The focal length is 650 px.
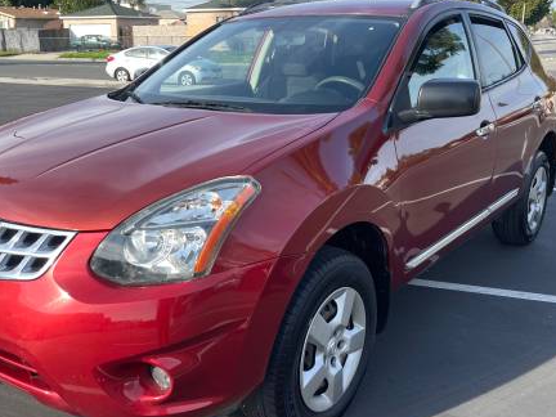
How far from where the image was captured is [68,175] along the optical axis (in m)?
2.27

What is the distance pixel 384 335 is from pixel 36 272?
83.8 inches

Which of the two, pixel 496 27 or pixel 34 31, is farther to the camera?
pixel 34 31

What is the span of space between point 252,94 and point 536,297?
2237 mm

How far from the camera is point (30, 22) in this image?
67.6 meters

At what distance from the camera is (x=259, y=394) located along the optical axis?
235 cm

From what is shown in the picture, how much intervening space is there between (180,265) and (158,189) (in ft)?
0.93

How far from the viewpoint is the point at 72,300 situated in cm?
196

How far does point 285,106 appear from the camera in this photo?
3.00 m

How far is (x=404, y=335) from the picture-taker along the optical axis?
3608 mm

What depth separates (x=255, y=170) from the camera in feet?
7.40

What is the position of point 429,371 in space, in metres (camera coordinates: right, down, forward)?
(0.74, 0.80, 3.24)

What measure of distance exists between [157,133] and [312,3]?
1.90 m

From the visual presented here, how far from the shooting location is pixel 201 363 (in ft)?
6.77

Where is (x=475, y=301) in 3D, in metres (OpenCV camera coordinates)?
(1.21, 0.57, 4.07)

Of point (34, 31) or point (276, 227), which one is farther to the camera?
point (34, 31)

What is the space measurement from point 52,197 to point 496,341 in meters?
2.51

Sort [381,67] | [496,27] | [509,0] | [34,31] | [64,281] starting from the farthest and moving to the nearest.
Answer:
[34,31] > [509,0] > [496,27] > [381,67] > [64,281]

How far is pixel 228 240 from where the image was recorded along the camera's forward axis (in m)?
2.09

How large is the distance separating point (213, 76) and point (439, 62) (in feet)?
4.07

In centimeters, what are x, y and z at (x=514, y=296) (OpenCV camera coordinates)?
(147, 55, 416)

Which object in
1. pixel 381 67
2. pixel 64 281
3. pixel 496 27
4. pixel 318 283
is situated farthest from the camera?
pixel 496 27

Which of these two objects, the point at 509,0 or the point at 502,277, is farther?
the point at 509,0
